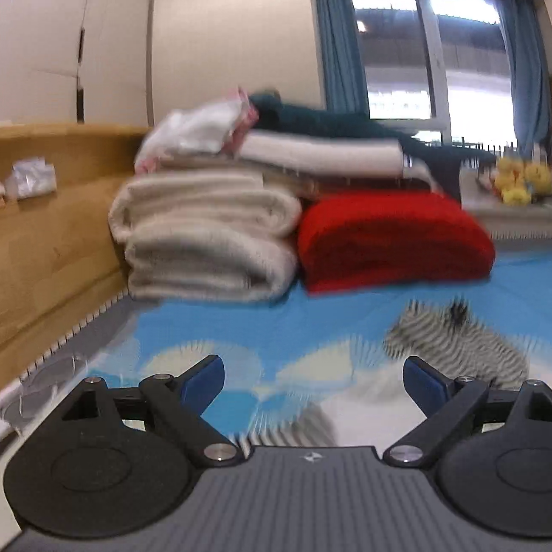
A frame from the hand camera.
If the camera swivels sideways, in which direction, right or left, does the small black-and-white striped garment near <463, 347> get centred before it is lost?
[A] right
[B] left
[A] right
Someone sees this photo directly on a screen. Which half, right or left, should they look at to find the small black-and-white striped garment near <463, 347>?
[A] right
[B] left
[A] right
